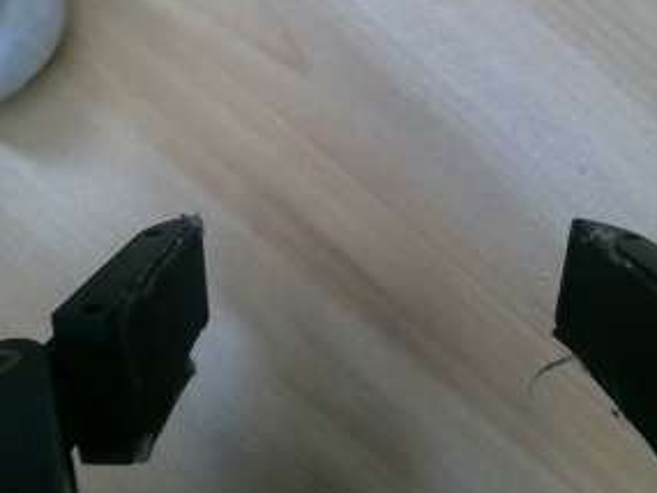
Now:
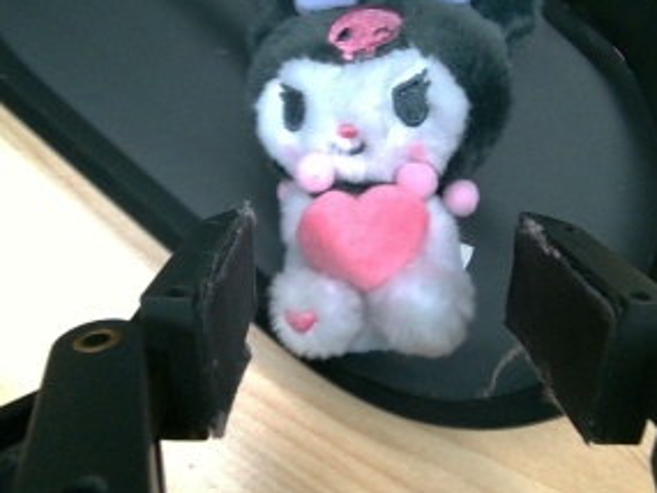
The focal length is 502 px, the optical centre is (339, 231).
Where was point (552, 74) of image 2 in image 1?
out of view
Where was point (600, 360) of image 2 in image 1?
on the gripper
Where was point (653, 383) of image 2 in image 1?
on the gripper
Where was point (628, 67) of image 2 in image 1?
out of view
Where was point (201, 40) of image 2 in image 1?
out of view
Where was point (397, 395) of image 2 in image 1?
out of view
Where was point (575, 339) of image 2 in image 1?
on the gripper
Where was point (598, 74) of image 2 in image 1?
out of view
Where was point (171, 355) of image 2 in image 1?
on the gripper
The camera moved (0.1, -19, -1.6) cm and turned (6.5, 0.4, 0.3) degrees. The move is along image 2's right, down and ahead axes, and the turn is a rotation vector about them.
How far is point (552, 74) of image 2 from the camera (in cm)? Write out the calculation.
Same point in image 1: out of view, so can't triangulate
Depth by eye: about 17.4 cm
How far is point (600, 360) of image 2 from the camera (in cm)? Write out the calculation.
Same point in image 1: it moves with the camera, so can't triangulate
Depth by eye: about 7.5 cm
